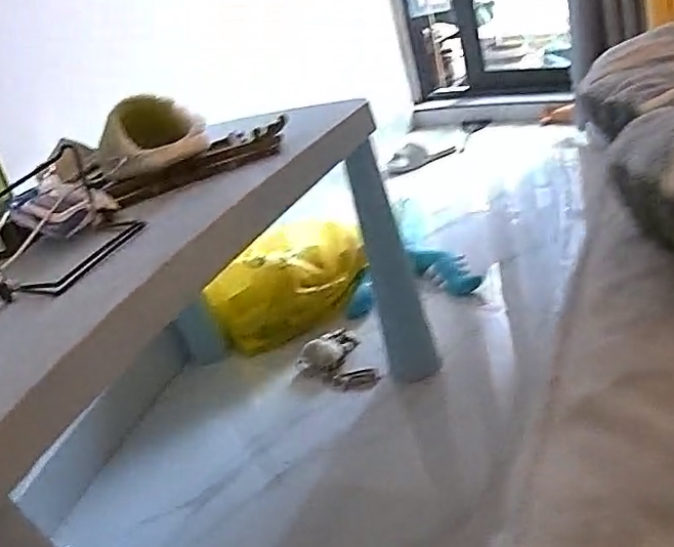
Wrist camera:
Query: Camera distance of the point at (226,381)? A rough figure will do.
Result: The depth is 1.16 meters.
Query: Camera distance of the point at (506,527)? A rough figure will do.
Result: The depth is 0.23 meters.
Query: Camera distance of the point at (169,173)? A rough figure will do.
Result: The depth is 0.71 meters.
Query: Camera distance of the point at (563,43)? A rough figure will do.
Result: The depth is 2.14 meters.
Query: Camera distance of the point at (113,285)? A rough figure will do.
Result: The depth is 0.51 meters.
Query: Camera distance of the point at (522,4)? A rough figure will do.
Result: The depth is 2.11 meters.
